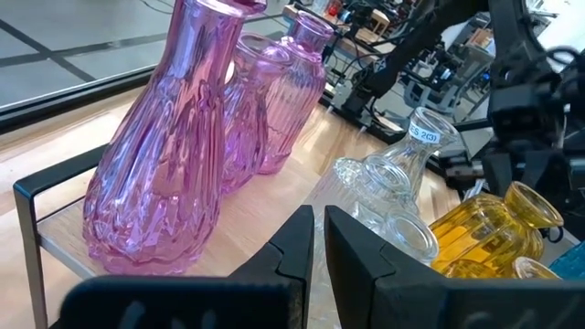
Prompt: Tell me if the tool tip is pointed at the pink vases at (174,156) with no more than 3 centimeters of miss.
Response: no

Prompt: i need the depth for the pink vases at (174,156)
(in centimeters) Just the number.
Response: 12.7

